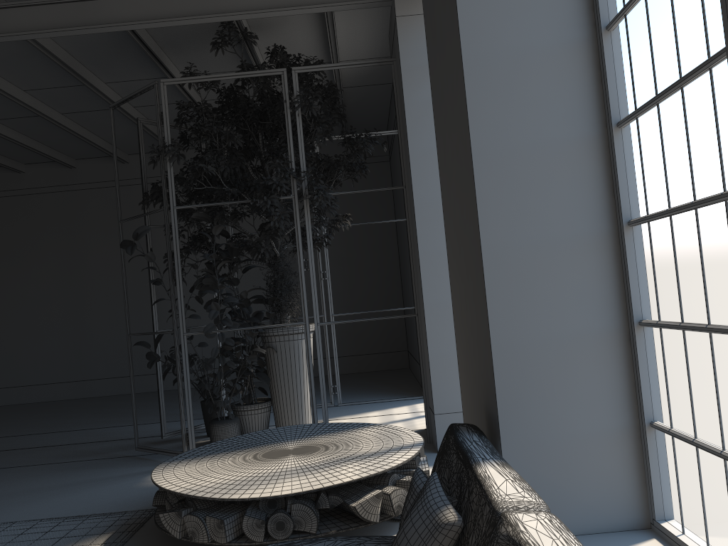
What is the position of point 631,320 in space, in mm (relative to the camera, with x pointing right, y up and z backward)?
(1017, -182, -2396)

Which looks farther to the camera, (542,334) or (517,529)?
(542,334)

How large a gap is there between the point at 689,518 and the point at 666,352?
565 millimetres

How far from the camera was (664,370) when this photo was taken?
223 cm

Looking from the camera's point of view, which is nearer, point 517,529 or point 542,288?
point 517,529

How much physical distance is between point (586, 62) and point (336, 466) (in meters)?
2.42

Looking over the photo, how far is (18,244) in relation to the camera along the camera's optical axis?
11443 mm

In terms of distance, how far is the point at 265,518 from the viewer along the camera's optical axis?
3168 mm

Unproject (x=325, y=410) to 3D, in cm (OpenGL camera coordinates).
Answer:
(-34, -120, -549)

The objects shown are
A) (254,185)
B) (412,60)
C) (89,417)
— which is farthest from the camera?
(89,417)

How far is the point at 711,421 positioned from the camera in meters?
1.96

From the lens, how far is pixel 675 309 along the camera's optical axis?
2.12m

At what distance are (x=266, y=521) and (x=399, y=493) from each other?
703mm

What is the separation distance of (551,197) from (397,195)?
783 centimetres

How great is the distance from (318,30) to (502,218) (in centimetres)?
533

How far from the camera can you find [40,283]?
1141cm

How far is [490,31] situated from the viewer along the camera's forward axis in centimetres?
248

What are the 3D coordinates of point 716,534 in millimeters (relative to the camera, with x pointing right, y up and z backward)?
(1111, -825, -1985)

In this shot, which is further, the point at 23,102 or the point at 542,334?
the point at 23,102

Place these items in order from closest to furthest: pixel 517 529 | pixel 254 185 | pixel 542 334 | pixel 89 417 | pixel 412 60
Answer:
pixel 517 529
pixel 542 334
pixel 412 60
pixel 254 185
pixel 89 417

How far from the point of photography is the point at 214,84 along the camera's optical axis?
19.5 ft

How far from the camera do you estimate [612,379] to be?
2.42 meters

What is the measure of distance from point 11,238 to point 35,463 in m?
6.70
